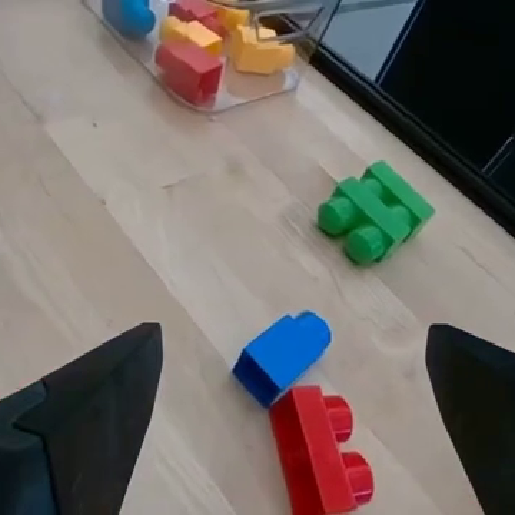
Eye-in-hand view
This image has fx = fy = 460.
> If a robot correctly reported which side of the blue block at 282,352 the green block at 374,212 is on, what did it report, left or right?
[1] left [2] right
2
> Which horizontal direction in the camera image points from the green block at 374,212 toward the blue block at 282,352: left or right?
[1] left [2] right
1
